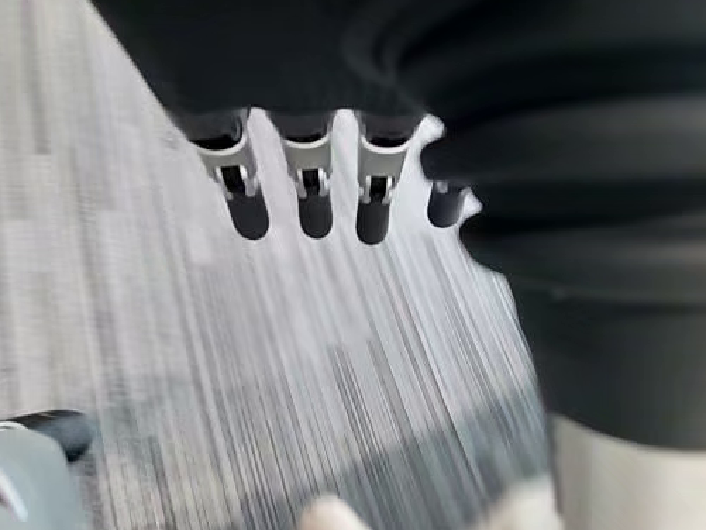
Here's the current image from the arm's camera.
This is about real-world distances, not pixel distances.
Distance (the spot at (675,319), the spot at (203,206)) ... 0.62 m
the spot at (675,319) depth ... 0.06 m
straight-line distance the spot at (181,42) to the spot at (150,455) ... 0.54 m
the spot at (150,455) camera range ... 0.49 m
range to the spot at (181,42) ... 0.07 m
